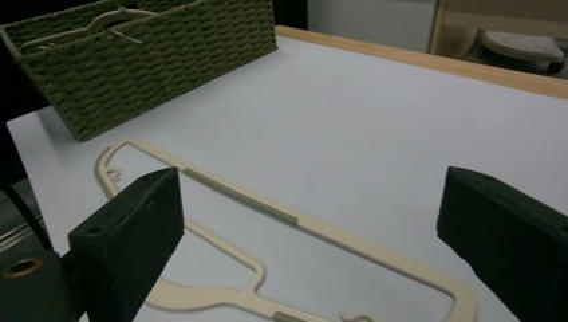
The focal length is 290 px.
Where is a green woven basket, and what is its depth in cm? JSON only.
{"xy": [103, 77], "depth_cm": 38.3}
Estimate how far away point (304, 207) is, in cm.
26.6
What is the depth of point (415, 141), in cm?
31.2
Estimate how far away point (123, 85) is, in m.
0.403
